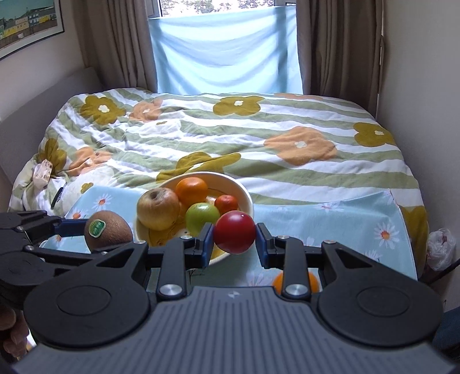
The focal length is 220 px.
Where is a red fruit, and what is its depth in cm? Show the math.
Pixel: (234, 231)
Edges: (222, 250), (247, 214)
Size in the image = sqrt((247 - 222)**2 + (250 - 214)**2) = 44 px
Physical size ~ 2.9 cm
Depth = focal length * physical size / size in the image = 220 * 2.9 / 44 = 14.5 cm
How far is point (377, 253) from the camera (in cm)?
27.3
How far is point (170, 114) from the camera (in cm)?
113.0
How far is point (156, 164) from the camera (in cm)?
83.4
